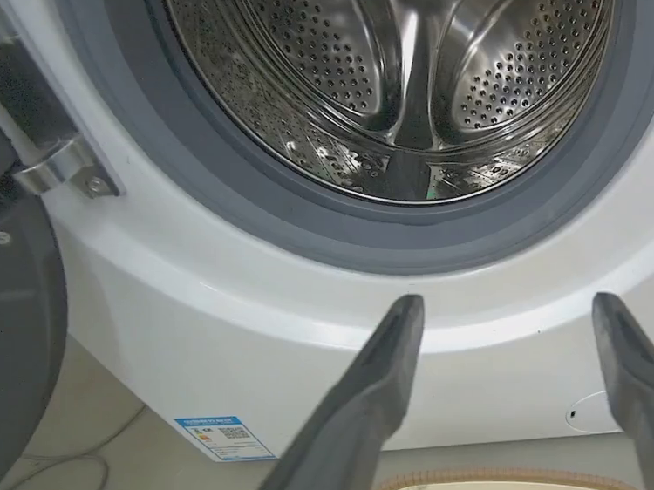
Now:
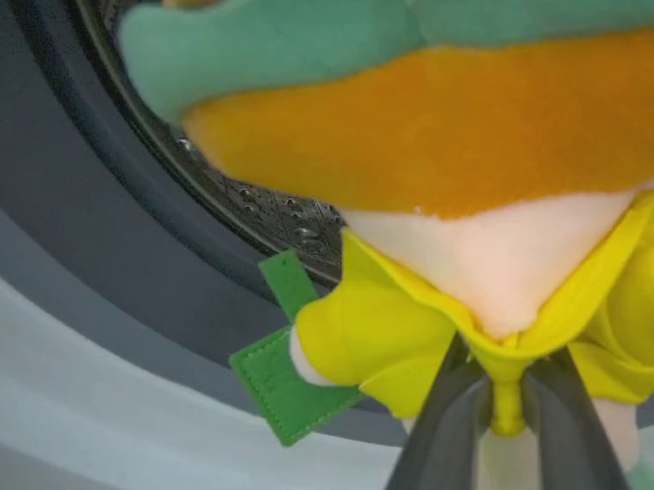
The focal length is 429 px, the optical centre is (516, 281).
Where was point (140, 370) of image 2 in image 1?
[240, 236]
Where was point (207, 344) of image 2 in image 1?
[276, 214]
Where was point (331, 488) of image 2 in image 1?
[358, 320]
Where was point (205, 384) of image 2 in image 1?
[278, 238]
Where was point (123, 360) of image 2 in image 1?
[230, 230]
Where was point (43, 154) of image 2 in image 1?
[181, 113]
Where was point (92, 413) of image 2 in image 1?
[209, 276]
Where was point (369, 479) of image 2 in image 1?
[381, 308]
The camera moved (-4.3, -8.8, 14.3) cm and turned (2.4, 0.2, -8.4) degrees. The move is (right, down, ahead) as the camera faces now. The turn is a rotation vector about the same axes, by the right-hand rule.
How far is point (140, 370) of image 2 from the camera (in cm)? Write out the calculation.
Same point in image 1: (240, 236)
Lens distortion: too large to triangulate
Depth by eye: about 17.6 cm
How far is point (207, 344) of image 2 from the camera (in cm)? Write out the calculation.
Same point in image 1: (276, 214)
Lens distortion: small
Without the rotation = (276, 214) rotated by (-2.4, -0.2, 8.4) degrees = (287, 198)
Shift in y = 198 - 344 = -146 px
Pixels from centre = 198 - 281 = -83 px
Depth = (focal length * move down - pixels from centre * move ahead) / shift = (429 * (-8.8) - (-83) * 14.3) / (-146) = (-3775.2 - (-1186.9)) / (-146) = -2588.3 / (-146) = 17.7 cm
